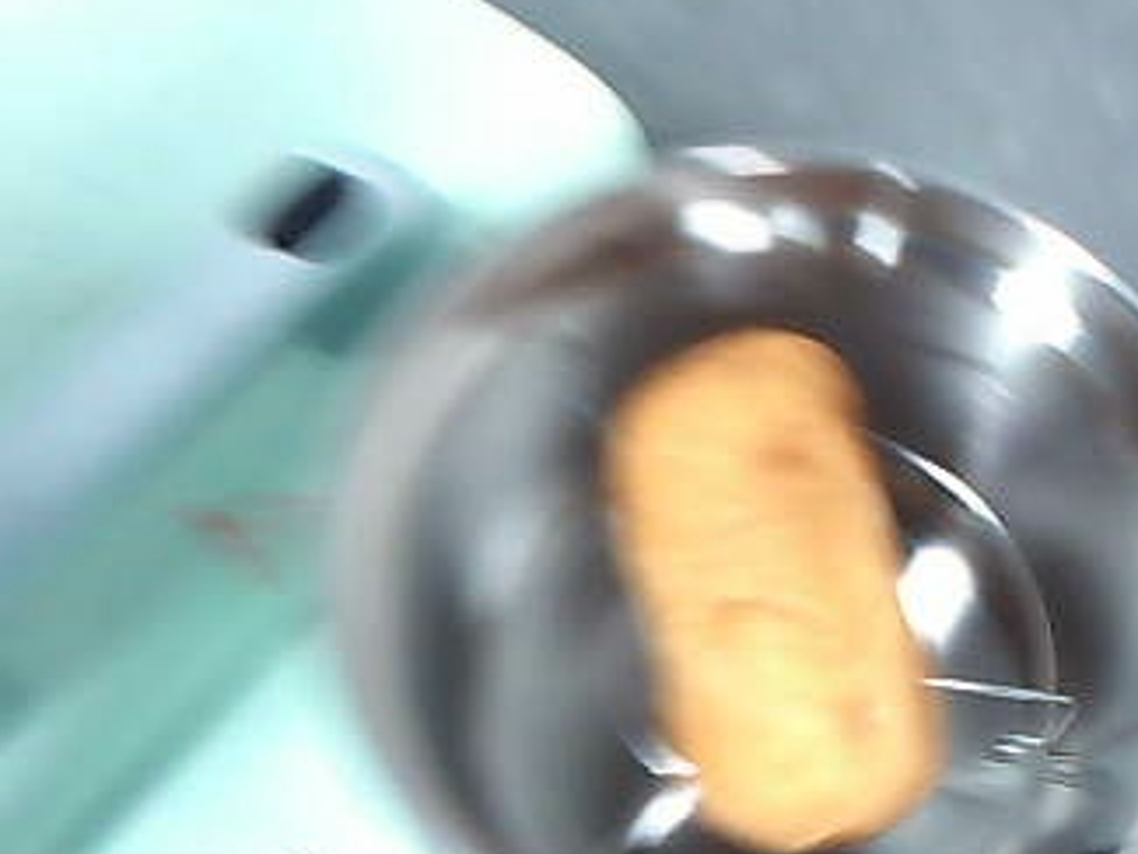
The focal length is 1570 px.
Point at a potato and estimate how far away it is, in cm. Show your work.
Pixel: (772, 596)
Opposite edges: (704, 342), (835, 843)
Size in the image = √((835 - 704)² + (843 - 342)²) = 518 px
True size ≈ 9.0 cm
Depth = focal length · true size / size in the image = 1570 · 9.0 / 518 = 27.3 cm
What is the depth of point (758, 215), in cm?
27.9
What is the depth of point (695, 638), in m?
0.255
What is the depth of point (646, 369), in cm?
28.8
